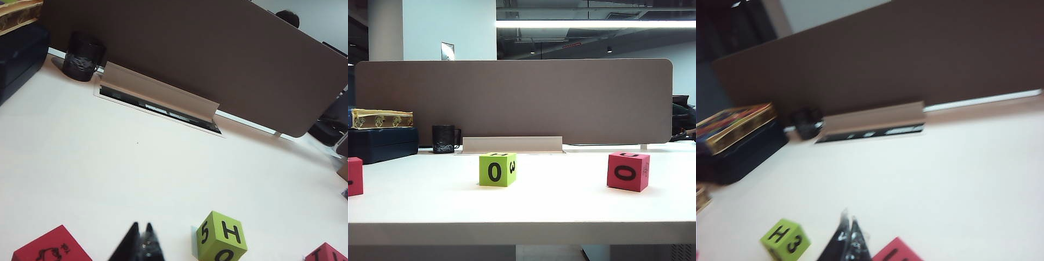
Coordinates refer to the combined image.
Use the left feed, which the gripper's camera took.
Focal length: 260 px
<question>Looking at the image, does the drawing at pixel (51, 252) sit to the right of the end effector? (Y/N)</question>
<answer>N.</answer>
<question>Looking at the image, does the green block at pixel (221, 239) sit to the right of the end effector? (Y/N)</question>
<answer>Y.</answer>
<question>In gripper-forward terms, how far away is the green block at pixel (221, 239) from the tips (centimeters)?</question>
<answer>17.6 cm.</answer>
